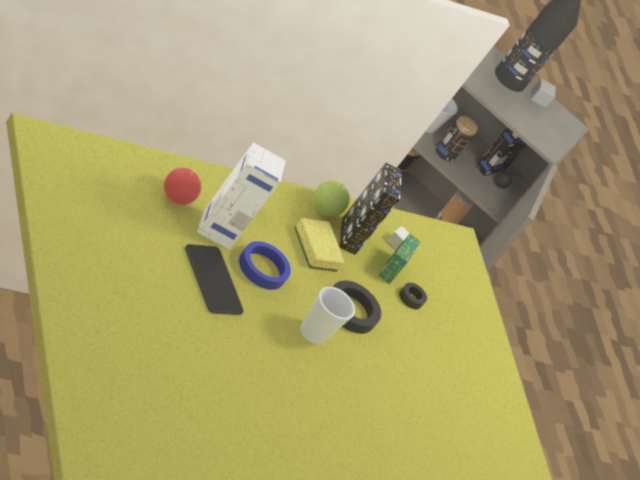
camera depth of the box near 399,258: 14.0 ft
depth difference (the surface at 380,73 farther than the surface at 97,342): 3.0 ft
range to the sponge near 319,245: 13.9 ft
